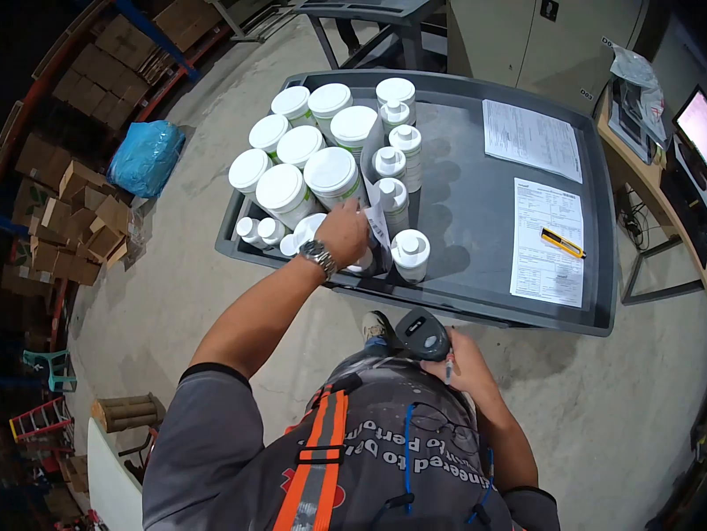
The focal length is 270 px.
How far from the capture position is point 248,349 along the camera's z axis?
0.30 m

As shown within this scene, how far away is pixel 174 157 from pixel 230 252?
2117mm

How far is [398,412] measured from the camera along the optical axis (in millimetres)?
314

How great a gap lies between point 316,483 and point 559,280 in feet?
2.10

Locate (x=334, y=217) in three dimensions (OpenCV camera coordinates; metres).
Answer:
(-0.031, -0.077, 0.432)

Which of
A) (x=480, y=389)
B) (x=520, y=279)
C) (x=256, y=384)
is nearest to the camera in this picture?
(x=480, y=389)

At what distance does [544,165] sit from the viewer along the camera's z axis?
56.0cm

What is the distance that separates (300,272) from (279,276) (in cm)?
2.9

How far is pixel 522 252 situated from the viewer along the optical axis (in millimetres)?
544

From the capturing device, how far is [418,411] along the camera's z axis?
1.063 ft

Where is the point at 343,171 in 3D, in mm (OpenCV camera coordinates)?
(-18, -171, 472)

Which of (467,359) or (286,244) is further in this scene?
(286,244)

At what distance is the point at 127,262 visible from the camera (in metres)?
1.83

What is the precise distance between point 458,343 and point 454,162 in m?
0.47

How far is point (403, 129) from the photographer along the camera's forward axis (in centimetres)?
45.2

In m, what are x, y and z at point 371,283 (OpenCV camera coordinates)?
(0.036, 0.036, 0.544)

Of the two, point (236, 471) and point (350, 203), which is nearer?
point (236, 471)

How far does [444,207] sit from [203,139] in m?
2.35

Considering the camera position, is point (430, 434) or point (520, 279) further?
point (520, 279)

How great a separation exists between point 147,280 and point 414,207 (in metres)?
2.12

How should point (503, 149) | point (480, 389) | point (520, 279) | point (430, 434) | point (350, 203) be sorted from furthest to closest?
point (503, 149) → point (520, 279) → point (350, 203) → point (480, 389) → point (430, 434)

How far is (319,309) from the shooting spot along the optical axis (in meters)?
1.41

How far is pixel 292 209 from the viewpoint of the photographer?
0.51 meters
